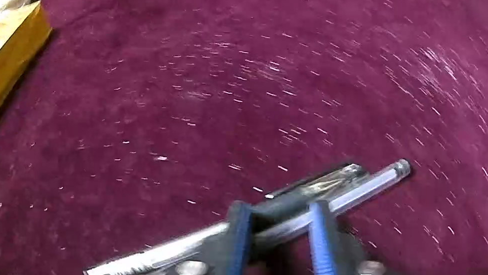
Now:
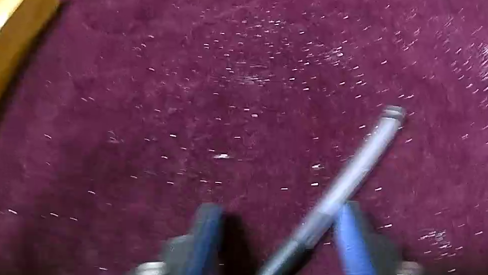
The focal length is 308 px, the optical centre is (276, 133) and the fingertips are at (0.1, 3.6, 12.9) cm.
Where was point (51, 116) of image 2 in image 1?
[35, 128]
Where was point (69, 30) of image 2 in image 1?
[56, 56]
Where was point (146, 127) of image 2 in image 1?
[107, 136]
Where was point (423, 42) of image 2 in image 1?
[360, 52]
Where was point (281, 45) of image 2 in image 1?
[224, 65]
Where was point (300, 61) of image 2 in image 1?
[238, 78]
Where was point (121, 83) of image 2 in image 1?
[92, 100]
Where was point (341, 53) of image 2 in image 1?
[277, 68]
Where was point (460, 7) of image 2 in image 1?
[408, 16]
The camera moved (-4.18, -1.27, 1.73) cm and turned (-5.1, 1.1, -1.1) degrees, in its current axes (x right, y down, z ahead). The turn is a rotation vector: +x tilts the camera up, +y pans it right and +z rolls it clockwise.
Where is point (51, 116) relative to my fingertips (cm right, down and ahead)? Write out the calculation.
Match in image 1: (35, 128)
Lens distortion: too large to triangulate
Depth: about 16.6 cm
Right of the camera: about -15.1 cm
Down from the camera: about -1.1 cm
From the fingertips = (right, down, depth) - fingertips = (-15.1, -1.1, 16.6) - (0.1, 3.6, 12.9) = (-15.2, -4.7, 3.7) cm
Between the fingers? no
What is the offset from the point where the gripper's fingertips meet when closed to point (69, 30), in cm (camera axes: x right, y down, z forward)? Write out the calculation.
Match in image 1: (56, 56)
Lens distortion: too large to triangulate
Depth: about 21.7 cm
Right of the camera: about -18.4 cm
Down from the camera: about -9.1 cm
From the fingertips = (right, down, depth) - fingertips = (-18.4, -9.1, 21.7) - (0.1, 3.6, 12.9) = (-18.5, -12.7, 8.8) cm
Between the fingers? no
